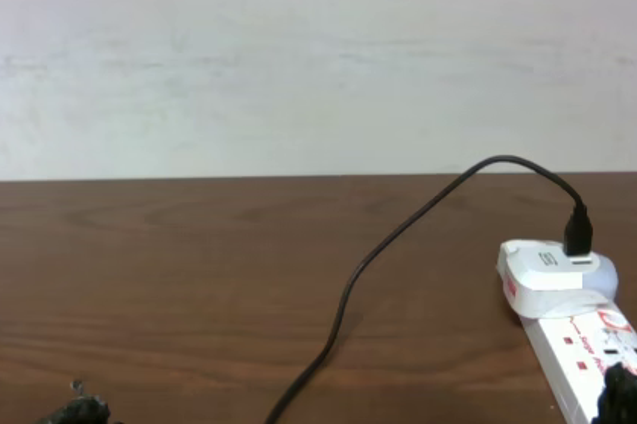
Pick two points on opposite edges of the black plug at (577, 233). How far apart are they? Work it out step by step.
Real size ≈ 3.6 cm
Endpoints: (577, 204), (577, 256)
Size in pixels = 256 - 204 = 52 px
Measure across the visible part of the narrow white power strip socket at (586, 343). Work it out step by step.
Real size ≈ 6.6 cm
Endpoints: (541, 365), (628, 324)
Size in pixels = √((628 - 541)² + (365 - 324)²) = 96 px
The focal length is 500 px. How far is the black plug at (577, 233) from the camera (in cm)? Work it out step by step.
Distance from the camera = focal length × real size / size in pixels = 500 × 3.6 / 52 = 34.6 cm
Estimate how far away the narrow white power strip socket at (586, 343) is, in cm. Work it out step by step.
Distance from the camera = focal length × real size / size in pixels = 500 × 6.6 / 96 = 34.4 cm
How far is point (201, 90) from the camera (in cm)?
57.0
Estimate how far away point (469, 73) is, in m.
0.544
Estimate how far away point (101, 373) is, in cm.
33.9
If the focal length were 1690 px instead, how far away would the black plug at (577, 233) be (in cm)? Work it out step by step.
Distance from the camera = focal length × real size / size in pixels = 1690 × 3.6 / 52 = 117.0 cm
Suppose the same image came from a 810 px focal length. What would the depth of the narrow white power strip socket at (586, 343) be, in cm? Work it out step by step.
Distance from the camera = focal length × real size / size in pixels = 810 × 6.6 / 96 = 55.7 cm
